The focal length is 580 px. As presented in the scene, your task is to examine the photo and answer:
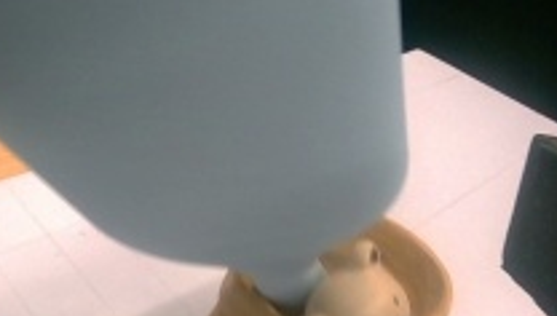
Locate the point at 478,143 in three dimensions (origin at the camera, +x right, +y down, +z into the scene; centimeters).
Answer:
(14.8, -1.0, 46.9)

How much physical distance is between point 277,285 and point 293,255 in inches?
0.99

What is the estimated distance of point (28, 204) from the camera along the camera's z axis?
28.7 centimetres

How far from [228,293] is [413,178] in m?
0.246

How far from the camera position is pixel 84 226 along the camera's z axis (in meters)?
0.285

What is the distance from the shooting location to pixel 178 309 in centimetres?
25.9

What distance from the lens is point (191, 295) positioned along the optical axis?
26.7 cm

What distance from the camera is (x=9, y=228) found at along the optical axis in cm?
26.9

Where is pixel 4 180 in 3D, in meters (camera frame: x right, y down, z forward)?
(-0.149, 0.012, 0.297)

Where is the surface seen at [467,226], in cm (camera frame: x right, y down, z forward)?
(11.3, 4.2, 37.4)

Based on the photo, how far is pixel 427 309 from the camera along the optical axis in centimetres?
20.2

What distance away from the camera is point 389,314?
152 millimetres

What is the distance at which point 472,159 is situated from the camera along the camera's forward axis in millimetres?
446

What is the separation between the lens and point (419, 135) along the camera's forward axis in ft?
1.501
